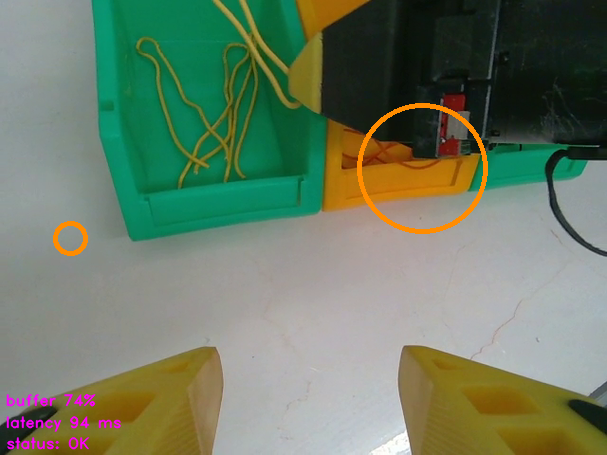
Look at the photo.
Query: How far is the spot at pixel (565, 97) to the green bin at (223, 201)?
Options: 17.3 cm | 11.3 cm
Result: 17.3 cm
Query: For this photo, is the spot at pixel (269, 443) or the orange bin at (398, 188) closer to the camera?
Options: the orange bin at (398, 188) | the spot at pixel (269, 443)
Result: the spot at pixel (269, 443)
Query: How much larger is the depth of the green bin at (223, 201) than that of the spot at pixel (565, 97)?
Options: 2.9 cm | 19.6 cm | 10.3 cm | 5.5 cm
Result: 10.3 cm
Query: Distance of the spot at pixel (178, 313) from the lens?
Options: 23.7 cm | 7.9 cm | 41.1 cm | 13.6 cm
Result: 23.7 cm
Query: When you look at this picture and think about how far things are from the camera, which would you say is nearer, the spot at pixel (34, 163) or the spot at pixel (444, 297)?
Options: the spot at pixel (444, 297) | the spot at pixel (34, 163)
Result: the spot at pixel (34, 163)
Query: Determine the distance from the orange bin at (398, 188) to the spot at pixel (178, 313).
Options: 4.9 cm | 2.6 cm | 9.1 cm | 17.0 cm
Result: 17.0 cm
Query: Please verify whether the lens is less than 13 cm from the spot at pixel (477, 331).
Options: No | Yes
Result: No
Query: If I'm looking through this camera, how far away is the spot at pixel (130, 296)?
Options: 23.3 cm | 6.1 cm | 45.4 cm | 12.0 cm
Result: 23.3 cm
